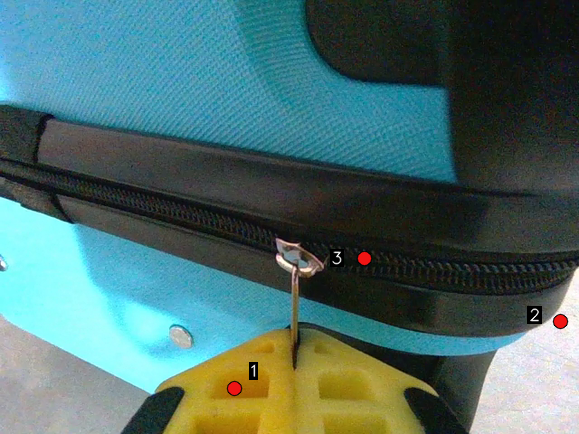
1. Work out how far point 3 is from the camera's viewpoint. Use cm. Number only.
7.9
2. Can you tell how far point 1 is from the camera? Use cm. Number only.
7.2
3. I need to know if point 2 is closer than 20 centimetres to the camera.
nope
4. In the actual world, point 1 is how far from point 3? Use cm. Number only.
3.9
